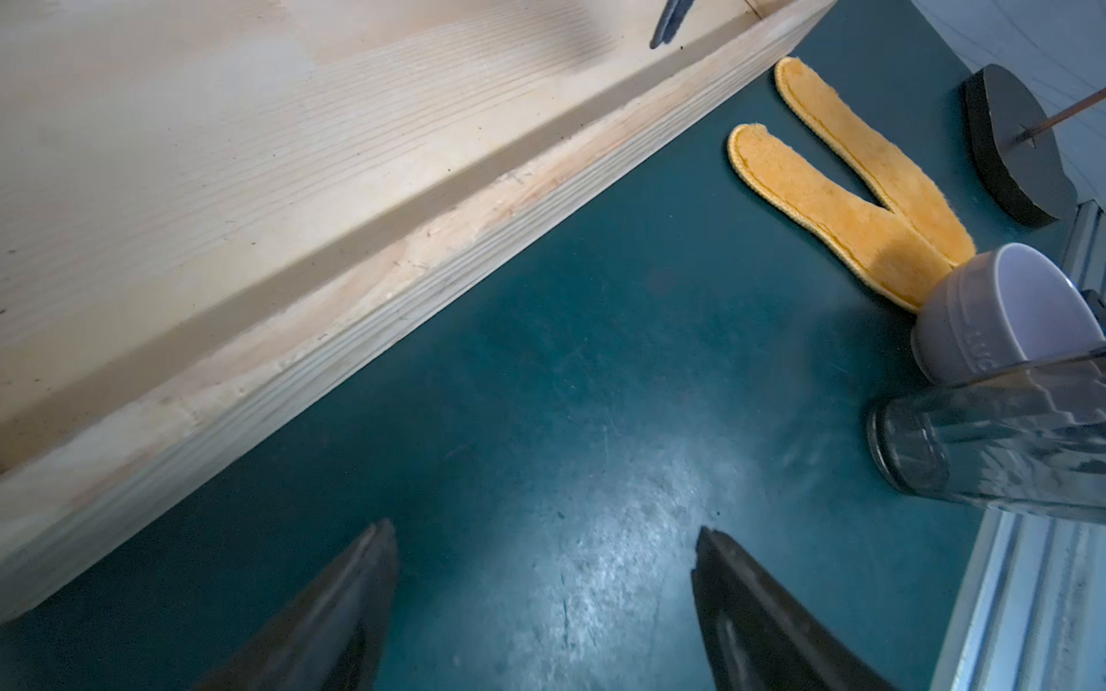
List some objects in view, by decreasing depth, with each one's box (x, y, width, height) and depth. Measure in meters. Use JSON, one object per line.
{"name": "yellow shoe insole", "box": [775, 58, 201, 208], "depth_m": 0.339}
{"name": "yellow shoe insole", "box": [727, 124, 224, 188], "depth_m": 0.303}

